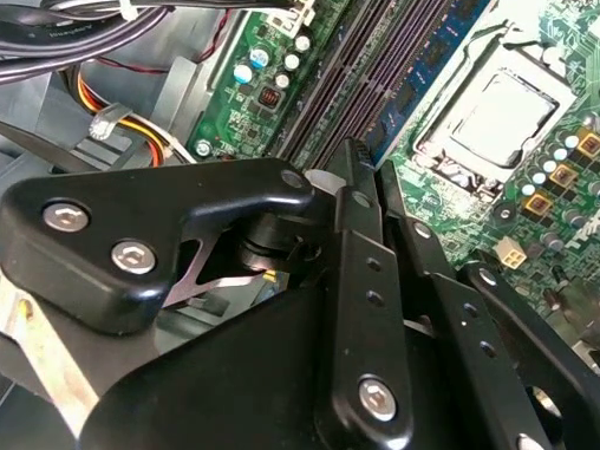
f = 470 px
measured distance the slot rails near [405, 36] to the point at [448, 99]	1.3 in
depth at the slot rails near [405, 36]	7.4 in
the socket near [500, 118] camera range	8.0 in
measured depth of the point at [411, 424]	2.6 in
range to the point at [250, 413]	2.5 in
